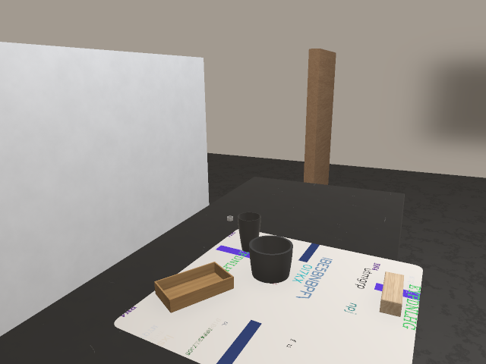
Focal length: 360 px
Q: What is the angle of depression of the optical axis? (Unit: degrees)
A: Approx. 16°.
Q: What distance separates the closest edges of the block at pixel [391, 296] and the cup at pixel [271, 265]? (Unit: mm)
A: Approx. 161 mm.
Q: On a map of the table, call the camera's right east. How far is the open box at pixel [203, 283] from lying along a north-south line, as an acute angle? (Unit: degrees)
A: Approx. 56°.
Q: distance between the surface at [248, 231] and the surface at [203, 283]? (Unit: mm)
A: Approx. 151 mm.
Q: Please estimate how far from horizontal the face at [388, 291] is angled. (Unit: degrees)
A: Approx. 0°.
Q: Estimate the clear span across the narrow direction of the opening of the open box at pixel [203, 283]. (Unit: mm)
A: Approx. 61 mm.
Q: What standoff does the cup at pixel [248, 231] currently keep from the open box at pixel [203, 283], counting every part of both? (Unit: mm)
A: Approx. 99 mm.
